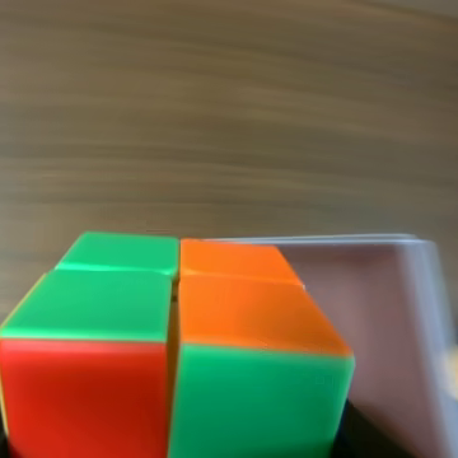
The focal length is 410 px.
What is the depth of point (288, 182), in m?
0.409
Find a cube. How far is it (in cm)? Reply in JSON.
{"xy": [265, 369], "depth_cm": 5.7}
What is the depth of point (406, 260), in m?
0.320
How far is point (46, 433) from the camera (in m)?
0.061
